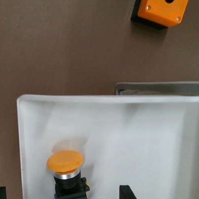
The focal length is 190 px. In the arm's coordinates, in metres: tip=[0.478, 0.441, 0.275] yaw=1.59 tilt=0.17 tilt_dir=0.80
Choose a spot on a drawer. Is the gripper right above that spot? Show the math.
Drawer: pixel (133, 144)
Where the gripper would land: (60, 167)
Offset right in the picture ~ 0.089 m
Offset up in the picture ~ 0.013 m
Picture right, in the arm's axes = (cos(yaw), sin(yaw)) = (cos(1.59), sin(1.59)) = (-0.019, 1.000)
Picture up, in the arm's axes = (-sin(yaw), cos(yaw)) = (-1.000, -0.019)
Move = offset right * picture right + offset up * picture up = 0.089 * (-0.019, 1.000) + 0.013 * (-1.000, -0.019) = (-0.015, 0.089) m
Target = tip + move = (0.478, 0.441) + (-0.015, 0.089) = (0.463, 0.530) m
Length of the move = sqrt((-0.015)**2 + 0.089**2) = 0.090 m
Lined up (within 0.02 m)? 0.090 >= 0.02, so no
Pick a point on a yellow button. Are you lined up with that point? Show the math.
Yellow button: pixel (67, 186)
Where the gripper would land: (60, 167)
Offset right in the picture ~ 0.007 m
Offset up in the picture ~ -0.023 m
Picture right, in the arm's axes = (cos(yaw), sin(yaw)) = (cos(1.59), sin(1.59)) = (-0.019, 1.000)
Picture up, in the arm's axes = (-sin(yaw), cos(yaw)) = (-1.000, -0.019)
Move = offset right * picture right + offset up * picture up = 0.007 * (-0.019, 1.000) + (-0.023) * (-1.000, -0.019) = (0.023, 0.007) m
Target = tip + move = (0.478, 0.441) + (0.023, 0.007) = (0.501, 0.448) m
Length of the move = sqrt(0.023**2 + 0.007**2) = 0.024 m
Lined up (within 0.02 m)? 0.024 >= 0.02, so no
